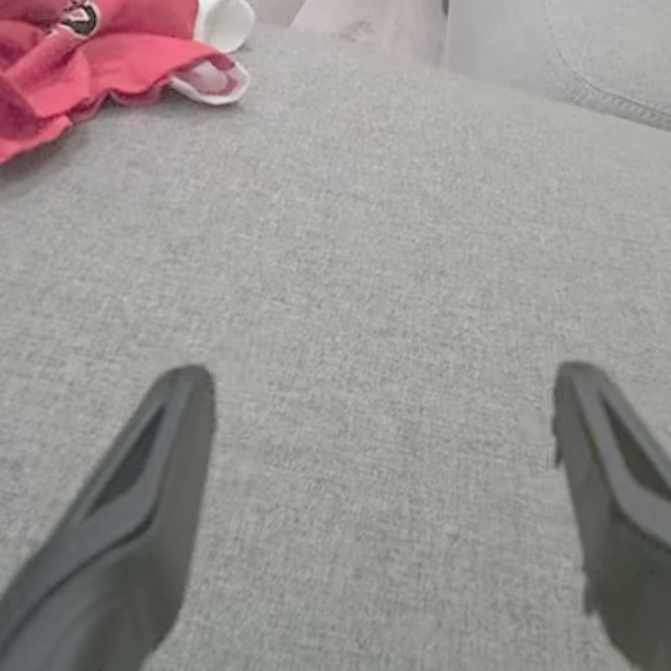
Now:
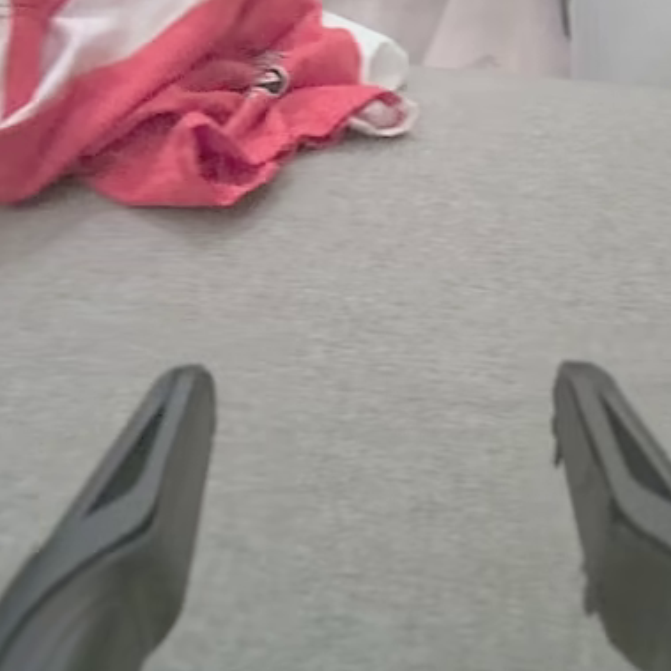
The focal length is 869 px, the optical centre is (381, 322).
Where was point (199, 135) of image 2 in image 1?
out of view
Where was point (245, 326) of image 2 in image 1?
out of view
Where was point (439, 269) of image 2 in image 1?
[241, 274]
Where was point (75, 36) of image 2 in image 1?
out of view
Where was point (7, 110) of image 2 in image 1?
out of view
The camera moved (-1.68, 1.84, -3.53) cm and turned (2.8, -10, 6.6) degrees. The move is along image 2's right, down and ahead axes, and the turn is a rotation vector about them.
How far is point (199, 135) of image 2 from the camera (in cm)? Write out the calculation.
Match in image 1: out of view, so can't triangulate
Estimated depth ≈ 30.8 cm
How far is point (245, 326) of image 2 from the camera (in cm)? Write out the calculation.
Match in image 1: out of view, so can't triangulate
Estimated depth ≈ 26.5 cm
